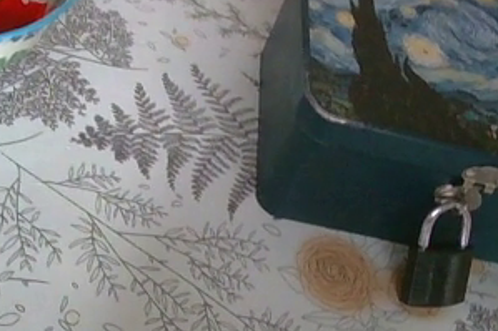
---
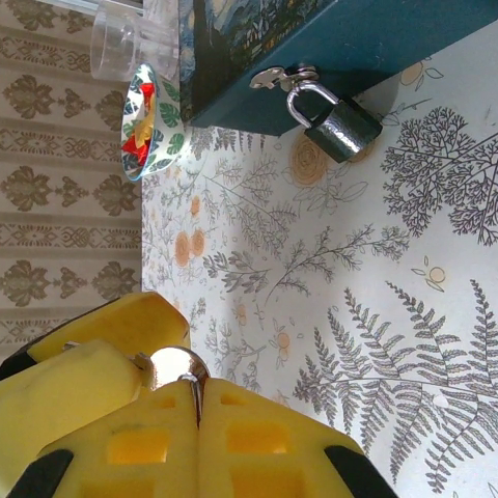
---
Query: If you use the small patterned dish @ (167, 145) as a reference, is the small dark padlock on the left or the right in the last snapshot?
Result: Right
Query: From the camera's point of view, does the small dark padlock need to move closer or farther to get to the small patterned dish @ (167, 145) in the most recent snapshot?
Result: Farther
